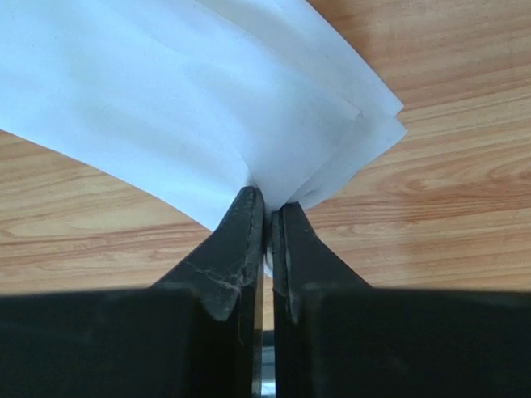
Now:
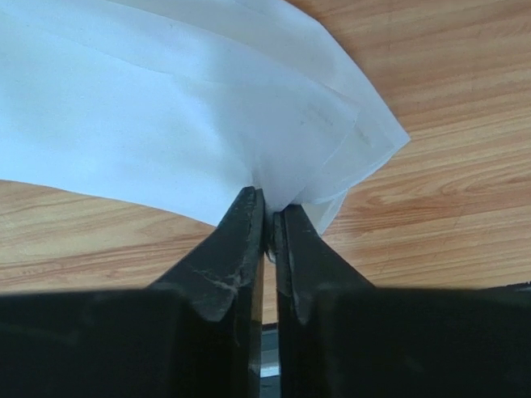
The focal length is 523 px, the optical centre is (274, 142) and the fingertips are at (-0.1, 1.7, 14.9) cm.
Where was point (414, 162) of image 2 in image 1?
[453, 140]
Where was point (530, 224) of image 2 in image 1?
out of view
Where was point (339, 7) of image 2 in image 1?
out of view
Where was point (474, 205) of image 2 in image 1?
out of view
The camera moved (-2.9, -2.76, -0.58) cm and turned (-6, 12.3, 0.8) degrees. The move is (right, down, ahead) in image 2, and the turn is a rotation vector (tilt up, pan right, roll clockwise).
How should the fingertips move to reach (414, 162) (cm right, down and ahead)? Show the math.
Match in image 1: (453, 140)
Lens distortion: small
Without the rotation = (453, 140) rotated by (6, -12.3, -0.8) degrees = (335, 85)
Shift in x = 335 − 414 = -79 px
Pixels from centre = 335 − 274 = 61 px
Depth = (focal length × move right − pixels from centre × move ahead) / shift = (523 × (-2.9) − 61 × (-0.58)) / (-79) = (-1516.7 − (-35.38)) / (-79) = -1481.32 / (-79) = 18.8 cm
Right of the camera = (x − centre x) × depth / focal length = (414 − 274) × 18.8 / 523 = 5.0 cm
Down from the camera = (y − centre y) × depth / focal length = (162 − 142) × 18.8 / 523 = 0.7 cm
Offset = (right, down, depth) − fingertips = (5.0, 0.7, 18.8) − (-0.1, 1.7, 14.9) = (5.1, -1.0, 3.9) cm
Would closing now pinch that exact spot? no
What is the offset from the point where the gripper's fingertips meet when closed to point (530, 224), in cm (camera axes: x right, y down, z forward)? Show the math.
Match in image 1: out of view, so can't triangulate
Depth by eye ≈ 22.4 cm
Right of the camera = (x − centre x) × depth / focal length = (530 − 274) × 22.4 / 523 = 11.0 cm
Down from the camera = (y − centre y) × depth / focal length = (224 − 142) × 22.4 / 523 = 3.5 cm
Offset = (right, down, depth) − fingertips = (11.0, 3.5, 22.4) − (-0.1, 1.7, 14.9) = (11.1, 1.8, 7.5) cm
Would closing now pinch that exact spot? no
